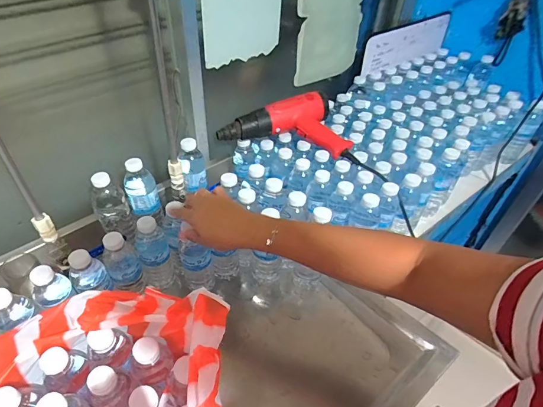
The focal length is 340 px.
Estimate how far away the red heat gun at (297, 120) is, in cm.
77.1
